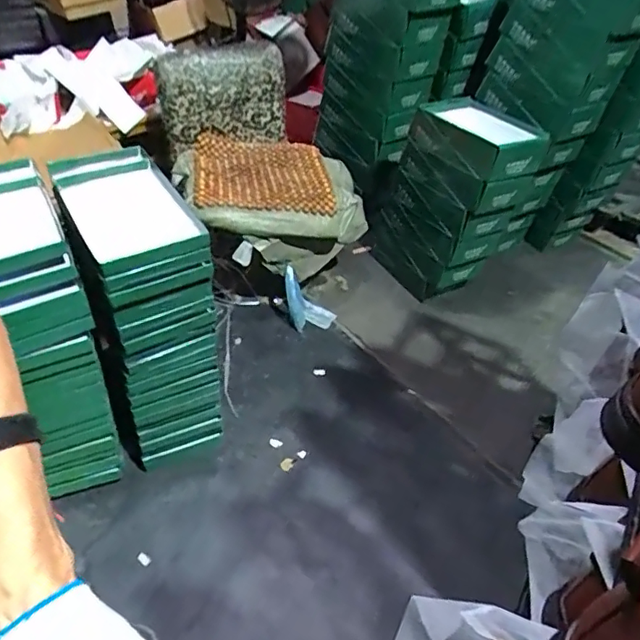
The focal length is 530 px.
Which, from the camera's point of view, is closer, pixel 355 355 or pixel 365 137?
pixel 355 355

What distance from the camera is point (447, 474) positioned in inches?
54.58

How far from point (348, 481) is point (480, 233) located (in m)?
0.853

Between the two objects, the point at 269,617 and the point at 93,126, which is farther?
the point at 93,126

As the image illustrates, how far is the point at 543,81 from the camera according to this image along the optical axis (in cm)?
154.4

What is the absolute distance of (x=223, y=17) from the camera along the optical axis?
79.57 inches

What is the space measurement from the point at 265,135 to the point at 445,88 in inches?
23.78

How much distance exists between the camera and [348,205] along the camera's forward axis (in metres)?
1.614

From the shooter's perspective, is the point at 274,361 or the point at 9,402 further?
the point at 274,361

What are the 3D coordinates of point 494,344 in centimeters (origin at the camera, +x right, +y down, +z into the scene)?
(57.3, 8.0, 175.1)

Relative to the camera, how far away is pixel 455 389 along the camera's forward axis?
63.00 inches

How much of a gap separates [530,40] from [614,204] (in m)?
1.085

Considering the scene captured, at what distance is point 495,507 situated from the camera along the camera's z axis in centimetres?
130.9

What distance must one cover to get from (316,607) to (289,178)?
46.02 inches

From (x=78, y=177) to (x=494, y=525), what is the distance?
121.5 cm

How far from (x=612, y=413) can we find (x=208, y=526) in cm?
103.0

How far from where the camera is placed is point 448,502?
1.326 m

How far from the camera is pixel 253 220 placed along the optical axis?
149.2 centimetres

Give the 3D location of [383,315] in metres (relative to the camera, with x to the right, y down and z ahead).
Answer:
(0.225, -0.017, 1.888)

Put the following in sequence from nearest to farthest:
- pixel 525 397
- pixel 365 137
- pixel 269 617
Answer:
pixel 269 617
pixel 525 397
pixel 365 137

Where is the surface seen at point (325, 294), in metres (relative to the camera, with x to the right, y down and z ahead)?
(0.020, -0.093, 1.932)

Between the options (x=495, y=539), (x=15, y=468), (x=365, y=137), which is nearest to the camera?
(x=15, y=468)

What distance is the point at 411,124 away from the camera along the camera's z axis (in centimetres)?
164.1
